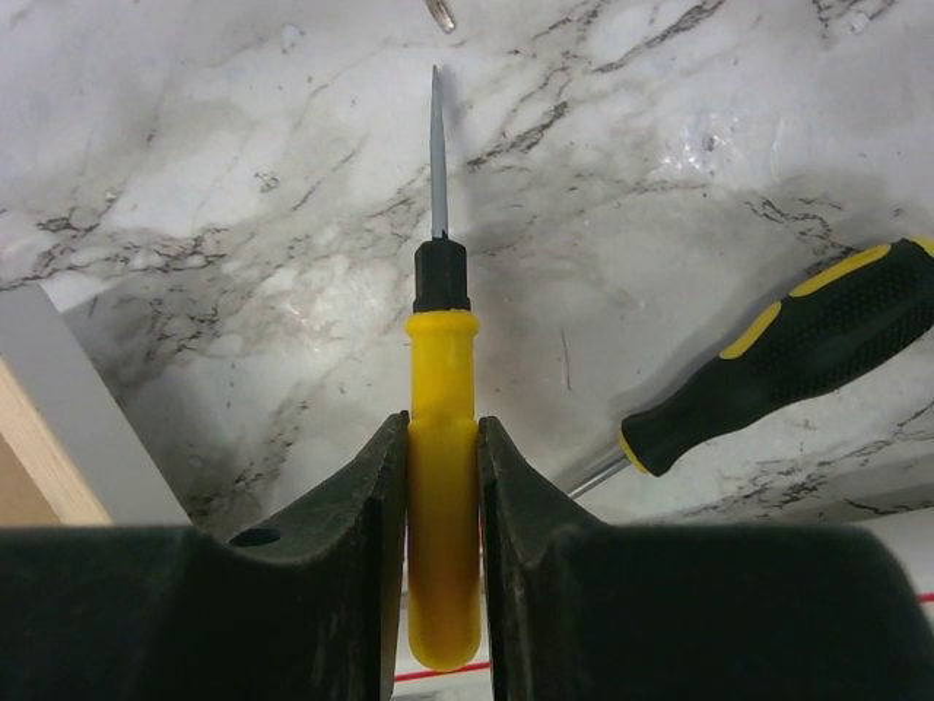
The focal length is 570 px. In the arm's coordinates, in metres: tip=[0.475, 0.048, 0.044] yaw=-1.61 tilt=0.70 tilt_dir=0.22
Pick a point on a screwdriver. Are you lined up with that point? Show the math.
Screwdriver: pixel (442, 327)
Where the gripper would land if lowered straight down: (449, 429)
Offset right in the image ≈ 0.002 m
Offset up in the image ≈ 0.028 m
Image right, in the arm's axes = (cos(yaw), sin(yaw)) = (cos(-1.61), sin(-1.61)) = (-0.039, -0.999)
Image up, in the arm's axes = (-sin(yaw), cos(yaw)) = (0.999, -0.039)
Move = offset right × image right + offset up × image up = 0.002 × (-0.039, -0.999) + 0.028 × (0.999, -0.039) = (0.028, -0.003) m
New position = tip + move = (0.475, 0.048) + (0.028, -0.003) = (0.503, 0.045) m
Length of the move = √(0.028² + (-0.003)²) = 0.028 m
Lined up (within 0.02 m)? 0.028 ≥ 0.02, so no
